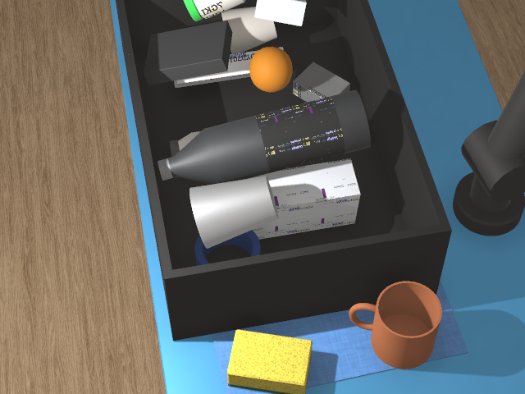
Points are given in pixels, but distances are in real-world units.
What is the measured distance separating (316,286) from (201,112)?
1.448 feet

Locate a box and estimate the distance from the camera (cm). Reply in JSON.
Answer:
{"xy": [188, 52], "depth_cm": 176.2}

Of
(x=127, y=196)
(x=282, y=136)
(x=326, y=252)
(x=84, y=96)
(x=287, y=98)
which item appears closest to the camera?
(x=326, y=252)

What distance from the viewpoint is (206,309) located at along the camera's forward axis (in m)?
1.555

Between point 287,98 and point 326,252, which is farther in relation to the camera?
point 287,98

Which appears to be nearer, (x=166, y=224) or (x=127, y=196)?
(x=166, y=224)

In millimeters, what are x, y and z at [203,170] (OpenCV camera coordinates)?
(-85, -39, 1602)

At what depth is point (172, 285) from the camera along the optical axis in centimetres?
148.8

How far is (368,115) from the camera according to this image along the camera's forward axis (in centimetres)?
185.6

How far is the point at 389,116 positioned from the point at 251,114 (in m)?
0.261

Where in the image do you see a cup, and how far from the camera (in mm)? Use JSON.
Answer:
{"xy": [231, 208], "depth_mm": 1557}

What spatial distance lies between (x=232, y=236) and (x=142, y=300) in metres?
0.828

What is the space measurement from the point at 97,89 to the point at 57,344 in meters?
0.710

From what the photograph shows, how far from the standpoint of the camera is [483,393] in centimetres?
156.0

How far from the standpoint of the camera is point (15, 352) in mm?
2293

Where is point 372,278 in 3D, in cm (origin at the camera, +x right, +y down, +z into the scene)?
(15.7, 11.7, 157.9)

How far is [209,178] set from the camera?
1.610 m

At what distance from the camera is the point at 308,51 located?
1946 mm

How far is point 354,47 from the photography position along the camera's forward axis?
1.878 meters
